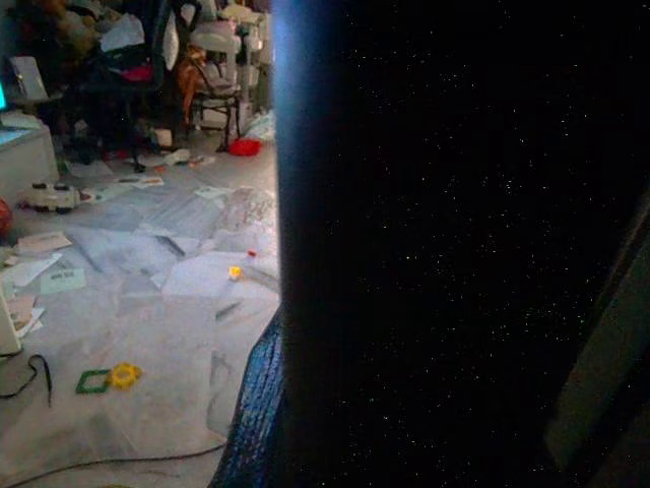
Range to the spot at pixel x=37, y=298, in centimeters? 128.4cm
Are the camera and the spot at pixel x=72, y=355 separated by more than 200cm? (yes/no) no
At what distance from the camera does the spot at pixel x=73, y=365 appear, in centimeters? 107.8cm
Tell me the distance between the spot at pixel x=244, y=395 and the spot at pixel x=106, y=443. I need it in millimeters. 1045mm
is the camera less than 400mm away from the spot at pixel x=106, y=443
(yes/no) no
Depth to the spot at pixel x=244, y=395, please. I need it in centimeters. 6.9cm
